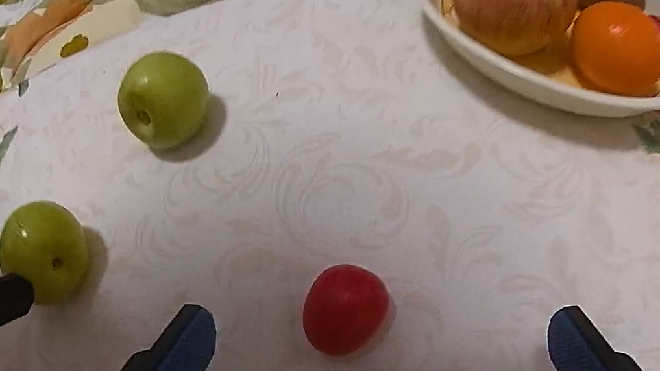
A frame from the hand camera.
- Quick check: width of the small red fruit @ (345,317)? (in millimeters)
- 30 mm
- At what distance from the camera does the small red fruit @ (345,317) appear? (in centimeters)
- 13.5 cm
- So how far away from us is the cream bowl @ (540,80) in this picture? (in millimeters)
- 165 mm
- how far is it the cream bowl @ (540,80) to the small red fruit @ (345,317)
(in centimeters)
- 13.1 cm
